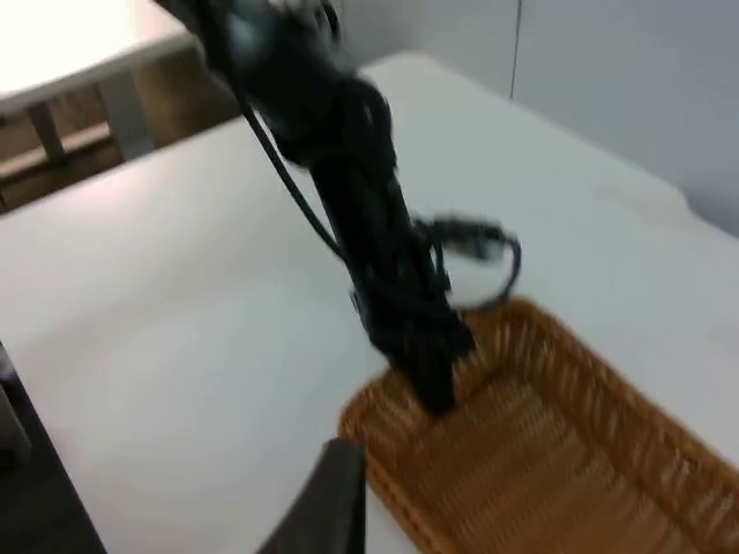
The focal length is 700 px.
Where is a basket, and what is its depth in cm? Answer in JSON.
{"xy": [543, 449], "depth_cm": 55.8}
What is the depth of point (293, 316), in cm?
69.5
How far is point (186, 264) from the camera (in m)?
0.758
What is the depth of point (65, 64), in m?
1.060
